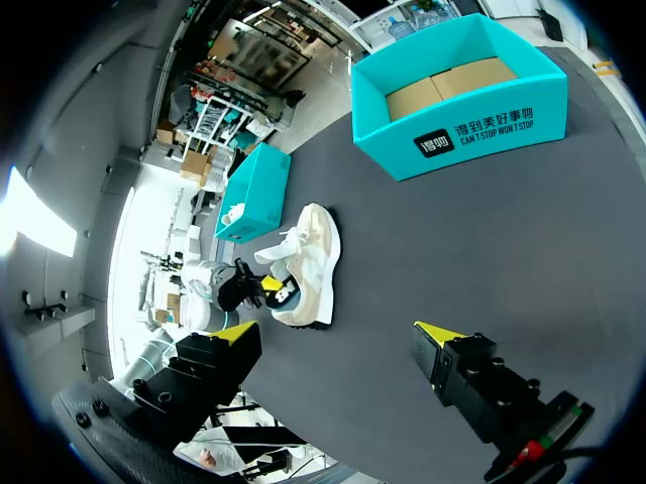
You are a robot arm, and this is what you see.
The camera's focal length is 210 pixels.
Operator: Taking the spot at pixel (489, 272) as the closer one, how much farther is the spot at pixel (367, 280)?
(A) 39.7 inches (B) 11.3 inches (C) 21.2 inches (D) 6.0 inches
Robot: (D)
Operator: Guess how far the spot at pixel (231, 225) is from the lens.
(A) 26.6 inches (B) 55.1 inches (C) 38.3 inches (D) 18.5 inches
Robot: (A)
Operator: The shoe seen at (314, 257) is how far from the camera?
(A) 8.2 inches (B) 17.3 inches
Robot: (B)
